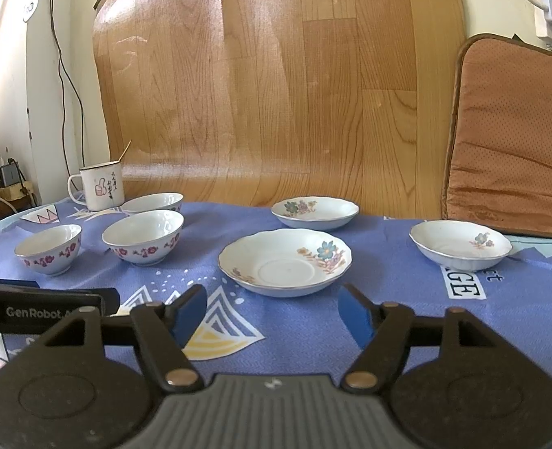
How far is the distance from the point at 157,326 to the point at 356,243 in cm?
28.2

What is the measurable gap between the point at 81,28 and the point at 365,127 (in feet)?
2.462

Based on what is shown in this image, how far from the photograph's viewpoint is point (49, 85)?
1.847ft

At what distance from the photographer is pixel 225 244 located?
33.6 centimetres

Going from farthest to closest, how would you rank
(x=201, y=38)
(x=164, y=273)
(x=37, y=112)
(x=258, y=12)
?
(x=37, y=112), (x=201, y=38), (x=258, y=12), (x=164, y=273)

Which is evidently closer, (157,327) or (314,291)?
(157,327)

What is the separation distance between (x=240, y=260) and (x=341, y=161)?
28.0 centimetres

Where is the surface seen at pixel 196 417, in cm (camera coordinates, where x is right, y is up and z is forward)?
(-1.4, -3.4, 4.5)

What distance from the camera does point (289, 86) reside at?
0.467 meters

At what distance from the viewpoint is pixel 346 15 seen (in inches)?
15.22

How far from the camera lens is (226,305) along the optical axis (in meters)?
0.232

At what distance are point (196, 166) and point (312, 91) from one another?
267 millimetres

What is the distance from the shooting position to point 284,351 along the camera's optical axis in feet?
0.600

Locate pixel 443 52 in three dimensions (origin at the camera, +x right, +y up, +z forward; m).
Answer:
(0.257, 0.260, 0.358)

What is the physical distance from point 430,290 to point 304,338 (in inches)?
4.72

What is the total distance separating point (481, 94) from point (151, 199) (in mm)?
529

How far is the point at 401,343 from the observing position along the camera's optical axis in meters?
0.069

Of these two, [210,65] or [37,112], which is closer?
[210,65]

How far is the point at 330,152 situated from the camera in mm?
485

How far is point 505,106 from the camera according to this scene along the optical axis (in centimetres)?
34.0

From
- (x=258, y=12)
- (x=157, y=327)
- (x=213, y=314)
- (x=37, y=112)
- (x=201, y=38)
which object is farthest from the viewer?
(x=37, y=112)

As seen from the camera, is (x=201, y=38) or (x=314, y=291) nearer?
(x=314, y=291)

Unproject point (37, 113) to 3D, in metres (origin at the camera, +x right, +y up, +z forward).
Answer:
(-0.598, 0.275, 0.551)
